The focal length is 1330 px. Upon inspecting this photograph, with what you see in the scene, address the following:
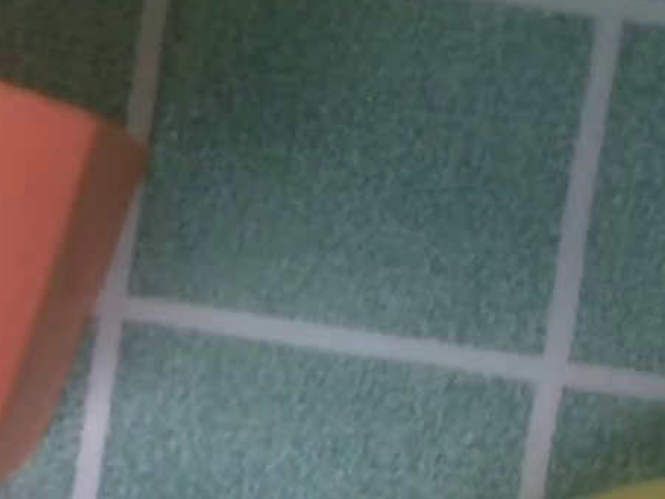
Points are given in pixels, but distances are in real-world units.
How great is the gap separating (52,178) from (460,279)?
0.046m

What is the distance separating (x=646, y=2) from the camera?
13.5 centimetres

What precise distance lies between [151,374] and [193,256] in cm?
1.3

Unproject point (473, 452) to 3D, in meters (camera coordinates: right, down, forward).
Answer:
(0.014, 0.020, 0.134)

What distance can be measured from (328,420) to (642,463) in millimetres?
31

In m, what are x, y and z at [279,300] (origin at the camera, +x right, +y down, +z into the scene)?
(-0.005, 0.005, 0.133)

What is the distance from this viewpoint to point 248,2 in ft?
0.442

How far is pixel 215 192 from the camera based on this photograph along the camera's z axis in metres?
0.134

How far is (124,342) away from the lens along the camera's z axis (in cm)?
13.4

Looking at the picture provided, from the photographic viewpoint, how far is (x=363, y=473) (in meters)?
0.134

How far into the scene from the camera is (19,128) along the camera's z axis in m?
0.107

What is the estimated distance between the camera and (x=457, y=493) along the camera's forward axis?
13.4 centimetres

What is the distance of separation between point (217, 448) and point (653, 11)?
2.39 inches

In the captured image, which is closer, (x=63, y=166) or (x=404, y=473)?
(x=63, y=166)

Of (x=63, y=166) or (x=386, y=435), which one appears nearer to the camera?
(x=63, y=166)

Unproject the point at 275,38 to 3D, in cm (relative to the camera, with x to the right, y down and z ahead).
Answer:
(-0.6, -2.1, 13.5)

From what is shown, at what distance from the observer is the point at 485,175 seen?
134 mm

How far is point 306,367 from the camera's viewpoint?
133 mm

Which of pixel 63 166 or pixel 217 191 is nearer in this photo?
pixel 63 166

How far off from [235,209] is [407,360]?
23 millimetres

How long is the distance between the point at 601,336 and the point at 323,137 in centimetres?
3.4
